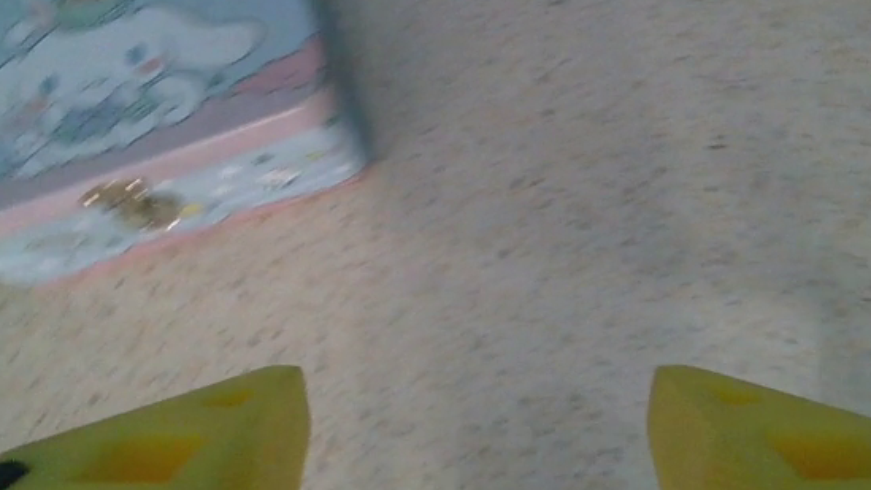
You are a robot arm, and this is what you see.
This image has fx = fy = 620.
Is the small gold clasp inside 0.4 metres of the manipulator's finger tips?
yes
